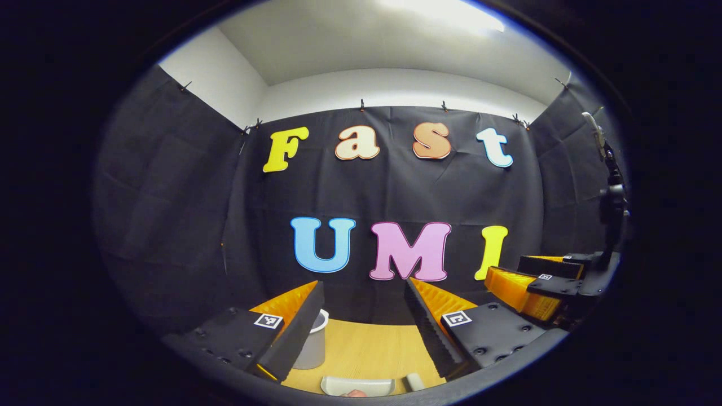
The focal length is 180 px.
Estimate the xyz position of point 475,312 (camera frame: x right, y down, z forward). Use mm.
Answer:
(56, 58, 60)

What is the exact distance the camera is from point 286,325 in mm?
65

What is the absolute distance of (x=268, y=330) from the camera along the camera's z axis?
52mm

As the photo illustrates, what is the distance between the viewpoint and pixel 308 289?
110 mm

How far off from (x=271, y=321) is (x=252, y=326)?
1.0 cm

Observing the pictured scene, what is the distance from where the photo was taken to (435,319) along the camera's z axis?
0.068 metres

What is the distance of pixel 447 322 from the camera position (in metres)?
0.058

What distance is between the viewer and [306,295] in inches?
3.98

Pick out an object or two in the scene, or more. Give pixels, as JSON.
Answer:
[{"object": "white bin", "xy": [313, 344]}, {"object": "small pinkish scrap", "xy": [355, 393]}, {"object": "tabletop", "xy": [366, 349]}, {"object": "broom", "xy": [414, 382]}]

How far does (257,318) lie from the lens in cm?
5.9

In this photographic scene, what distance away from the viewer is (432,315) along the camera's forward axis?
73 millimetres

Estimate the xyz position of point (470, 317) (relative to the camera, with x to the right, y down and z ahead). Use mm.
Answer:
(51, 59, 56)
